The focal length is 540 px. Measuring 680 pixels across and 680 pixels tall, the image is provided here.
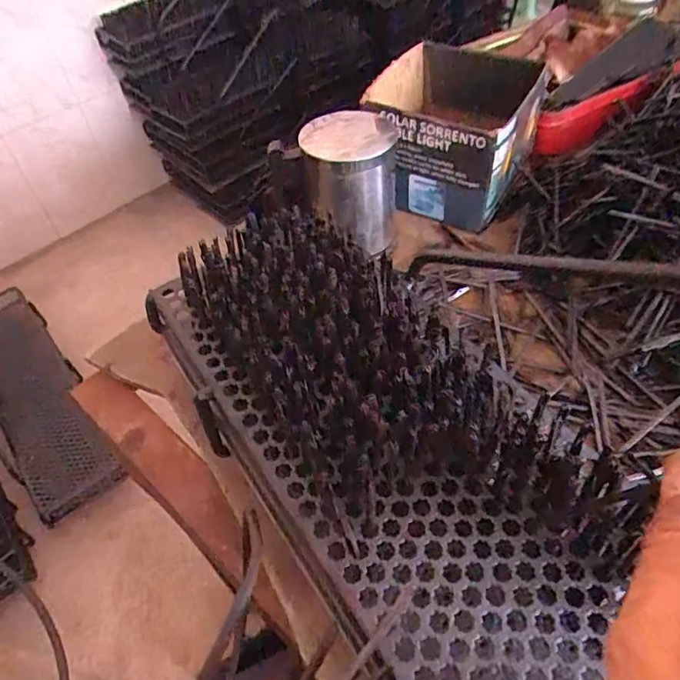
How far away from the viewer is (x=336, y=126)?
0.48 meters

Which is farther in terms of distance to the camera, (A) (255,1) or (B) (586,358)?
(A) (255,1)

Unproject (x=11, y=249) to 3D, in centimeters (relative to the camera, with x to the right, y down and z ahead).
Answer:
(-84.8, -23.3, 139.0)

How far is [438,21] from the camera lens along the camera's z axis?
1568 millimetres

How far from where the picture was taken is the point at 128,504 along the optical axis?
972 mm

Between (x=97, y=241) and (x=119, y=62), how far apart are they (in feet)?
1.50

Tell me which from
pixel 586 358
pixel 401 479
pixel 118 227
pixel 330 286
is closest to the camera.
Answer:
pixel 401 479

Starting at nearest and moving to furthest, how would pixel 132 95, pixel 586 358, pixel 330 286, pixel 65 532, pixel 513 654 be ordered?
1. pixel 513 654
2. pixel 330 286
3. pixel 586 358
4. pixel 65 532
5. pixel 132 95

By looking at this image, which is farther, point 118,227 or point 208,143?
point 118,227

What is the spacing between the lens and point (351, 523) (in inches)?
9.74

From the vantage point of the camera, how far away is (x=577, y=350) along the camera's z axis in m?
0.41

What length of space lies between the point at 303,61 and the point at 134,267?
66.0cm

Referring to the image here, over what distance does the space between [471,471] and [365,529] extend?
58mm

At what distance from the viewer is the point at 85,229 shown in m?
1.51

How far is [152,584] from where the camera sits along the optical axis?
0.86 metres

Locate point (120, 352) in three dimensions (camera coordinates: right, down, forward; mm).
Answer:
(-184, 11, 453)

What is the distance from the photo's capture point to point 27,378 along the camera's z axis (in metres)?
1.23

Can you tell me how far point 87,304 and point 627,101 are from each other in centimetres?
123.3

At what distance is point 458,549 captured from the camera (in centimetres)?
23.9

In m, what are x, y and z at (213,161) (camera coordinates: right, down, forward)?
(-0.333, -0.470, 1.417)

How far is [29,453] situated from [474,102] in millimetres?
1085

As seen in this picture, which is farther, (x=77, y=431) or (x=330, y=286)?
(x=77, y=431)

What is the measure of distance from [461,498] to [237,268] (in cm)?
17.8
